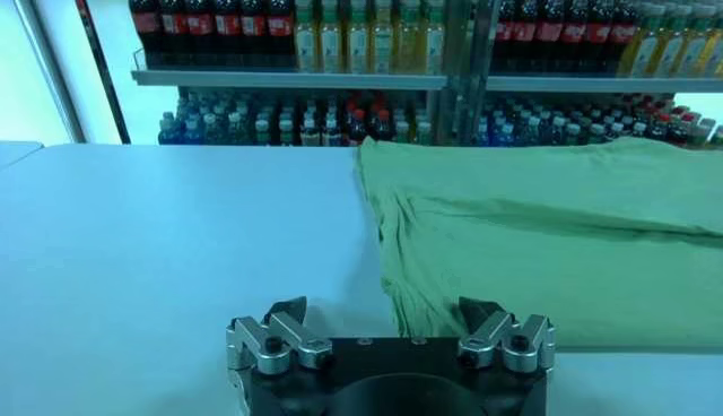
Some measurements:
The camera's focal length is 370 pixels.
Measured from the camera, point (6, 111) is 1.51 metres away.
